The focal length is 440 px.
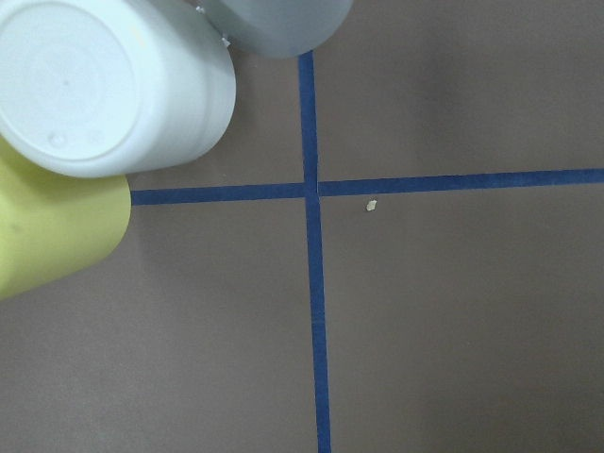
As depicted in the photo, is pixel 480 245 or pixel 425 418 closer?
pixel 480 245

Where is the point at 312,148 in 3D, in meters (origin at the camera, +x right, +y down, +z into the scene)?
(0.007, -0.052, 0.284)

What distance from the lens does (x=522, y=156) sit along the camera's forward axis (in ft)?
0.936

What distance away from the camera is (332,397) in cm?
31.8

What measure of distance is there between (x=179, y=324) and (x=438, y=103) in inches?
8.97

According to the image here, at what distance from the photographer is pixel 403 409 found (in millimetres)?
320

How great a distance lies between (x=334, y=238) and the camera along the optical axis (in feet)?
0.970

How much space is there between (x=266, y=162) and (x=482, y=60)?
15.0cm

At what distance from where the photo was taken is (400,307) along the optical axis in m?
0.305

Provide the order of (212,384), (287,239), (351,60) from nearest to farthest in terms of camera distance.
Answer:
(351,60), (287,239), (212,384)

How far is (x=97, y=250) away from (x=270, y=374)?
166mm

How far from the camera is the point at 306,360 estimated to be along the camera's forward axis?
1.025 ft

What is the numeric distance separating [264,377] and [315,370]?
3.7cm

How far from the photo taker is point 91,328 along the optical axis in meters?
0.308

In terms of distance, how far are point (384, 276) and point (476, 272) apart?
0.063 meters

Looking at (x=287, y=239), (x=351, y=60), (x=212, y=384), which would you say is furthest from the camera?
(x=212, y=384)

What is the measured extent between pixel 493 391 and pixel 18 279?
305mm

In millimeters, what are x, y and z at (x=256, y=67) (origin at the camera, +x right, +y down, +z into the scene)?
(-29, -101, 275)

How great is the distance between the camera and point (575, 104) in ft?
0.916

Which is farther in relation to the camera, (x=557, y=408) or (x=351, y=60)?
(x=557, y=408)

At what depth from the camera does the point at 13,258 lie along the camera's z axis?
0.142 metres

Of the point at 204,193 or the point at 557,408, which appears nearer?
the point at 204,193

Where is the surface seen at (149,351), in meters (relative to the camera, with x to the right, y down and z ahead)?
(-0.109, 0.087, 0.311)
